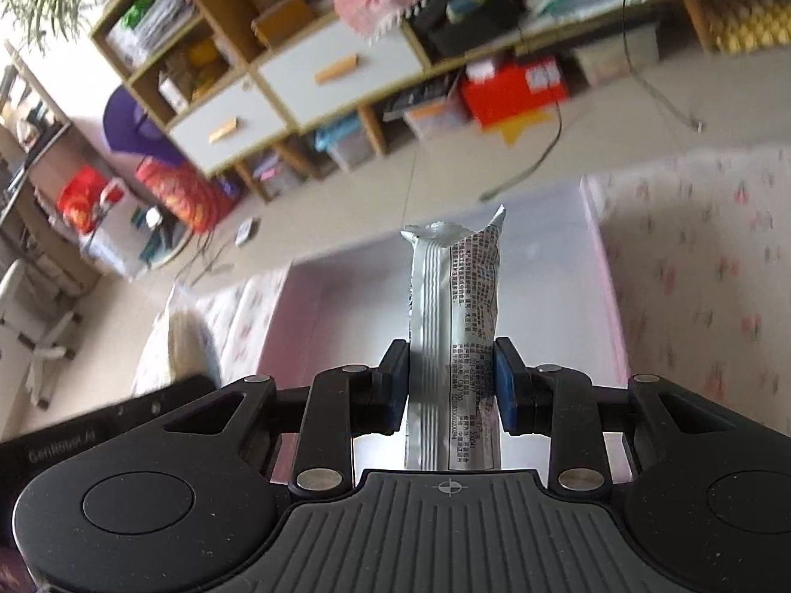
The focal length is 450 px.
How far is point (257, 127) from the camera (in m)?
1.08
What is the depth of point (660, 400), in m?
0.08
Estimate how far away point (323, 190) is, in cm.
122.4
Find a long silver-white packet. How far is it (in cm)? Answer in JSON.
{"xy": [452, 407], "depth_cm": 11.5}
